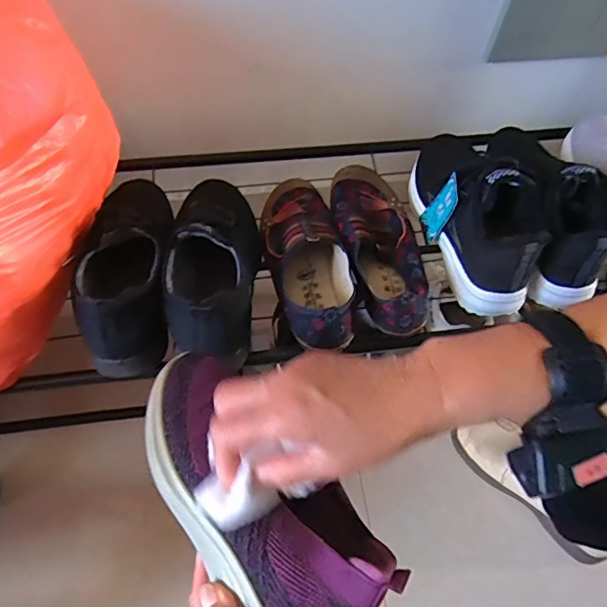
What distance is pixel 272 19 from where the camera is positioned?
665 millimetres

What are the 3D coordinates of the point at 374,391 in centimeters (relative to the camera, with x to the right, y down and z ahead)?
(4.0, 5.0, 28.7)

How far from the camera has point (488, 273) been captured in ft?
1.761

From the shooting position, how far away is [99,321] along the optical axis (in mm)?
459

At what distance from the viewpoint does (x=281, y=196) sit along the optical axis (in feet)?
2.009

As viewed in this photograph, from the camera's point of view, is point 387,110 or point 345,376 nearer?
point 345,376

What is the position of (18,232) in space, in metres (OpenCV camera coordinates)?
(-0.238, -0.059, 0.425)

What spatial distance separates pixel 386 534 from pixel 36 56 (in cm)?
67.0

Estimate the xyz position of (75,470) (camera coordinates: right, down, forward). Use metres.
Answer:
(-0.319, 0.233, 0.711)

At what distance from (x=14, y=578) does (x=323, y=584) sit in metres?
0.581

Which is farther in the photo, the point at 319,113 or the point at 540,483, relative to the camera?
the point at 319,113

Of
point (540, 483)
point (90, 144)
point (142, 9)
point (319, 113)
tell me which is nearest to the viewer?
point (540, 483)

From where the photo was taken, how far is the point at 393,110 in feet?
2.624

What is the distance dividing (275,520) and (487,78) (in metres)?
0.730

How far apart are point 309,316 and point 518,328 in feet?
0.733

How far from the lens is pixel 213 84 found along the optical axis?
0.711m

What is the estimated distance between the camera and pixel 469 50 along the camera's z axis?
0.736 m

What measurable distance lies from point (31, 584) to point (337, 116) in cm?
78.3

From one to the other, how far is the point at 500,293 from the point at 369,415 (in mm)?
322

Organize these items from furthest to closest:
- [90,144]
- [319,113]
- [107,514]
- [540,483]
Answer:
[319,113] > [107,514] > [90,144] > [540,483]

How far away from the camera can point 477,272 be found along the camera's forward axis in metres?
0.545

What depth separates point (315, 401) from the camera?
283 mm

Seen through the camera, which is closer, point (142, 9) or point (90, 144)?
point (90, 144)
